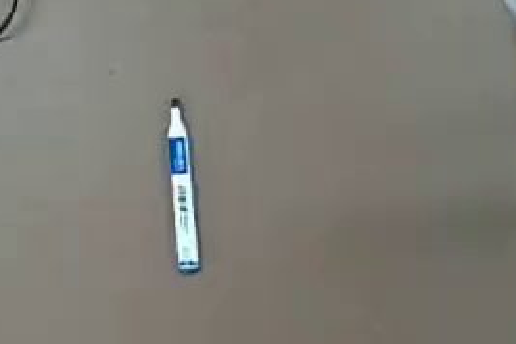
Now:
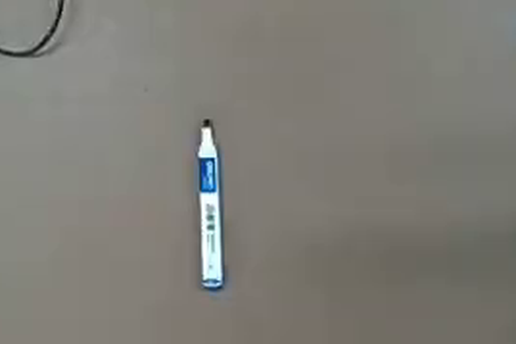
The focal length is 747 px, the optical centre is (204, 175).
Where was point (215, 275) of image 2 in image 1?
[191, 258]
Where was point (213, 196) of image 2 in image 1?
[185, 178]
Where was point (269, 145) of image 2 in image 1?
[240, 122]
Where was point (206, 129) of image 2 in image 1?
[174, 109]
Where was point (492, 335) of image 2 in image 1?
[476, 307]
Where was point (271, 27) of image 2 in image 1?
[236, 1]
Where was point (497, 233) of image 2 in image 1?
[478, 203]
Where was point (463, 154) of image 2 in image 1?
[439, 124]
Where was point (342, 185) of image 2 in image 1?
[316, 161]
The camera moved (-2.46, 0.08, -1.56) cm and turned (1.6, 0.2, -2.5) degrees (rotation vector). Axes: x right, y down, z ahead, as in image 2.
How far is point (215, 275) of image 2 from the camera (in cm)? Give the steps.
In image 1: (191, 258)
Lens distortion: small
Corrected for the turn = (191, 258) rotated by (-1.6, -0.2, 2.5) degrees = (184, 278)
Parallax in x = 184 - 215 = -31 px
Pixels from centre = 184 - 204 = -20 px
Depth = (focal length · move right - pixels from centre · move ahead) / parallax = (747 · (-2.46) - (-20) · (-1.56)) / (-31) = (-1837.62 - 31.2) / (-31) = -1868.82 / (-31) = 60.3 cm
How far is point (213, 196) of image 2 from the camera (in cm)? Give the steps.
In image 1: (185, 178)
Lens distortion: small
Corrected for the turn = (185, 178) rotated by (-1.6, -0.2, 2.5) degrees = (182, 198)
Parallax in x = 182 - 213 = -31 px
Pixels from centre = 182 - 204 = -22 px
Depth = (focal length · move right - pixels from centre · move ahead) / parallax = (747 · (-2.46) - (-22) · (-1.56)) / (-31) = (-1837.62 - 34.32) / (-31) = -1871.94 / (-31) = 60.4 cm
